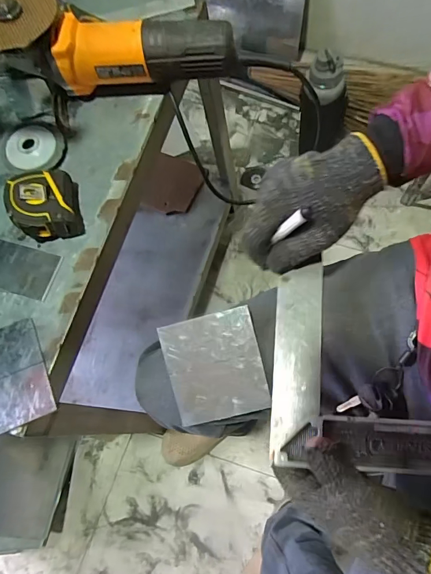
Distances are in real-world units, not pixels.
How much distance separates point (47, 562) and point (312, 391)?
84.0 cm

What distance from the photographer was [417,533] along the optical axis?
270mm

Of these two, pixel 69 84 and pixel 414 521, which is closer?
pixel 414 521

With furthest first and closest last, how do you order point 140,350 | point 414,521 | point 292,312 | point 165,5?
point 140,350 > point 165,5 > point 292,312 > point 414,521

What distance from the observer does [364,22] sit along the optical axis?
110.5 cm

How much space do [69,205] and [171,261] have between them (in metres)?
0.434

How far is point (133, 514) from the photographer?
0.848 metres

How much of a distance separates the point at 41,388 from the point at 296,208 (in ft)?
1.035

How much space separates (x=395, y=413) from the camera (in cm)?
36.3

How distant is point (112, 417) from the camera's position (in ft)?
1.970

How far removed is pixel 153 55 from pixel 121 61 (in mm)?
39

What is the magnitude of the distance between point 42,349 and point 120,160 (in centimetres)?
24.4

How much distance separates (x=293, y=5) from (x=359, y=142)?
1338 mm

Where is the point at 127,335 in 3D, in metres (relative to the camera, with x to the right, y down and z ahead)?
(-0.176, 0.112, 0.850)

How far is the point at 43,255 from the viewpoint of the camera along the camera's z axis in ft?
1.584

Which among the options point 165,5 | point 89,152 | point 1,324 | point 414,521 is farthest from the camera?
point 165,5

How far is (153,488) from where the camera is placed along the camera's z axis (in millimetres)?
862

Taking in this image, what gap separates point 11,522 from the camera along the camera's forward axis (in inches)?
30.18

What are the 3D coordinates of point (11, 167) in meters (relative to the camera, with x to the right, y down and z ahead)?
(-0.237, -0.136, 0.522)

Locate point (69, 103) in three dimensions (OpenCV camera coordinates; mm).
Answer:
(-179, -226, 556)

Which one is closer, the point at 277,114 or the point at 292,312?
the point at 292,312

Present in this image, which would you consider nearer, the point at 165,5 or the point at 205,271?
the point at 165,5

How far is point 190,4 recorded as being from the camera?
1.923 ft
